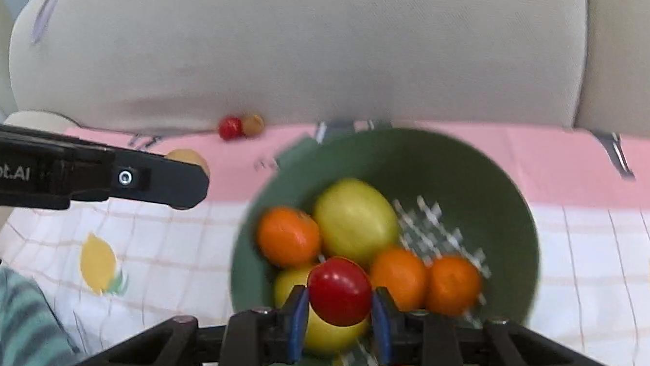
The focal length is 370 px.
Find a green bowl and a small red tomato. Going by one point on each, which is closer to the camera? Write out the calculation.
Green bowl: at (408, 165), depth ≈ 24.6 cm
Small red tomato: at (337, 284), depth ≈ 13.3 cm
Comparison: 13.3 < 24.6
Closer to the camera: small red tomato
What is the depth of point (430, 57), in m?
0.307
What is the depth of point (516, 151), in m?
0.308
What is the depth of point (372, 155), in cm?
24.4
